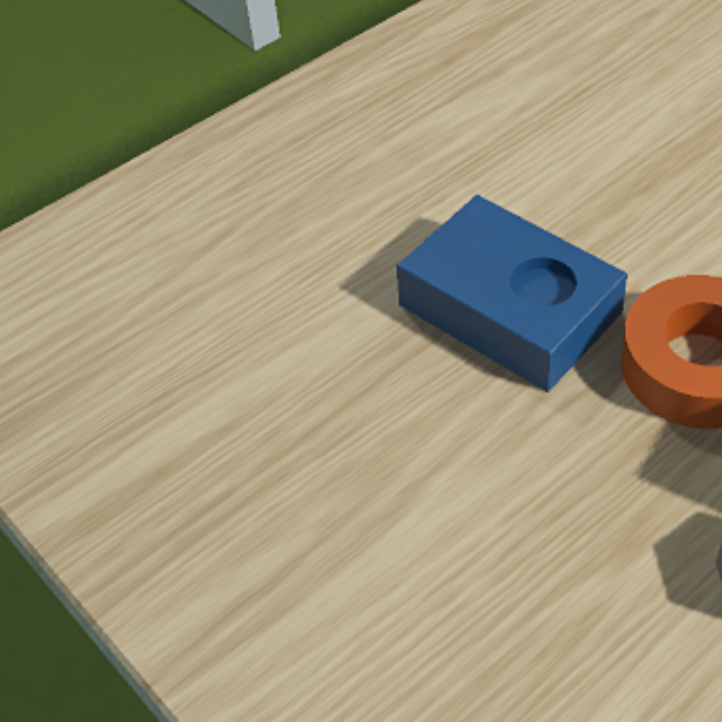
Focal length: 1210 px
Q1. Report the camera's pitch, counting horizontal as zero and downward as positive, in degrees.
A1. 50

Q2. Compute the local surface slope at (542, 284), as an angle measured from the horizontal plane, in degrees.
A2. 0

